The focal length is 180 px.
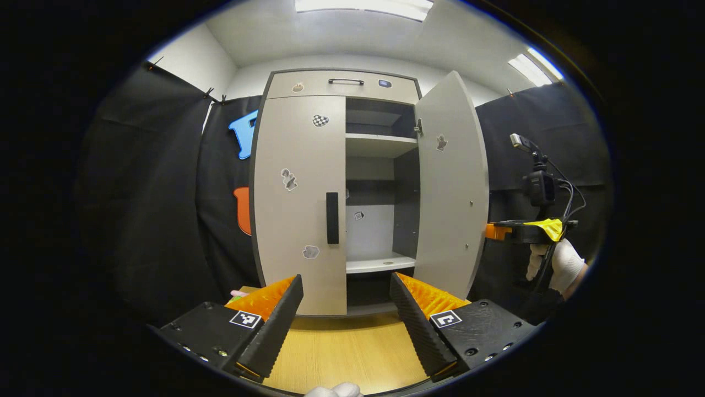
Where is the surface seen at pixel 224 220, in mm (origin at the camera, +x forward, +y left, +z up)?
(654, 587, -105)

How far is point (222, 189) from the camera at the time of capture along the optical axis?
64.9cm

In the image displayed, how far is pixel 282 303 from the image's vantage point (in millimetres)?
89

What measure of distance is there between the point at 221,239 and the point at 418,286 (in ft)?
2.853

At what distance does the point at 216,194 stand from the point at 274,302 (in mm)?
811

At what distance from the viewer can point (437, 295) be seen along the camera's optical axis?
0.303 feet

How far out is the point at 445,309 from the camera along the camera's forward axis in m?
0.075

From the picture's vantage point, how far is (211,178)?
0.633m

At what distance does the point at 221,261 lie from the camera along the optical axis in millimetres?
647

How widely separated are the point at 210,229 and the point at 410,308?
0.911 m

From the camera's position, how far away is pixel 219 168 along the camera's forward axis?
0.641 m

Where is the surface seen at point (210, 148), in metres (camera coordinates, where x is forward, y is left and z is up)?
(0.624, 0.700, 0.292)

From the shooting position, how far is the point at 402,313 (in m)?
0.102

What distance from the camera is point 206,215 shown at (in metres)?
0.630

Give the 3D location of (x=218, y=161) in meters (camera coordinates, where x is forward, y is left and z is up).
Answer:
(0.639, 0.631, 0.209)
